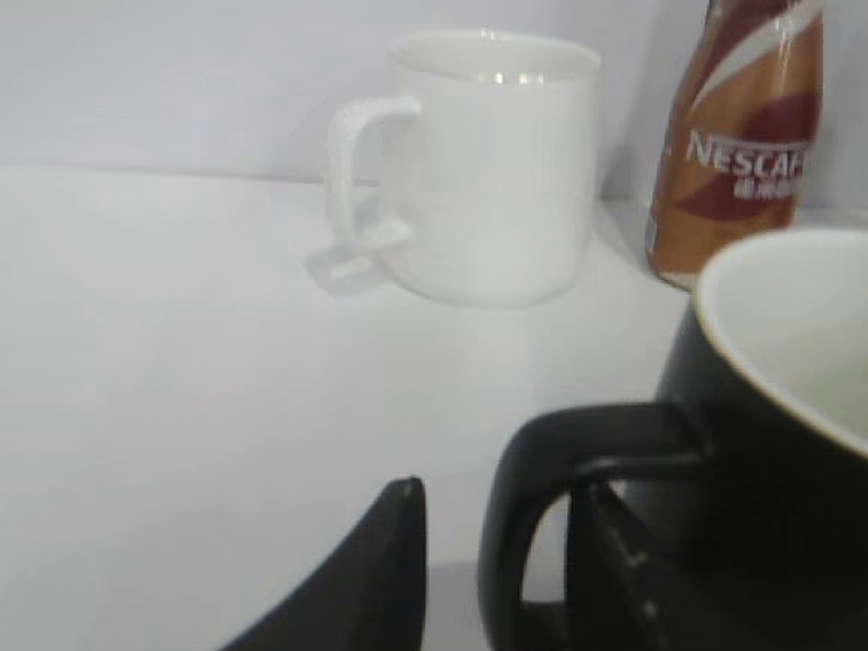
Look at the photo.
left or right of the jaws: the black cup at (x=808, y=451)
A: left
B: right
B: right
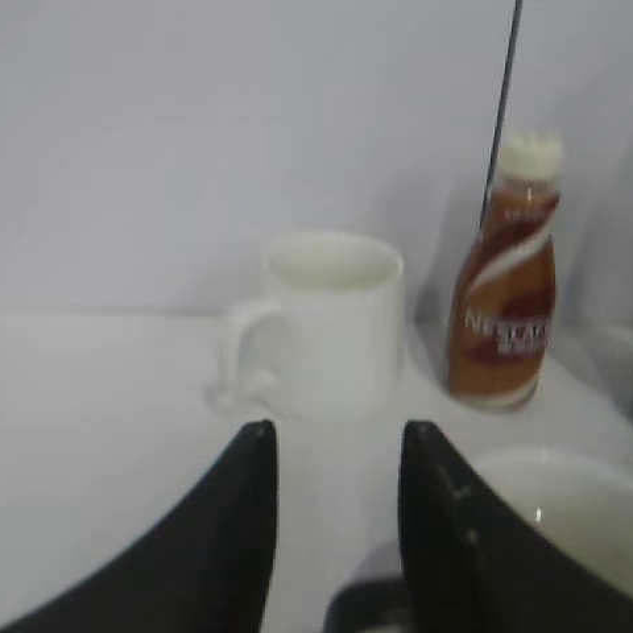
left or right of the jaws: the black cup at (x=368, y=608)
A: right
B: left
A: right
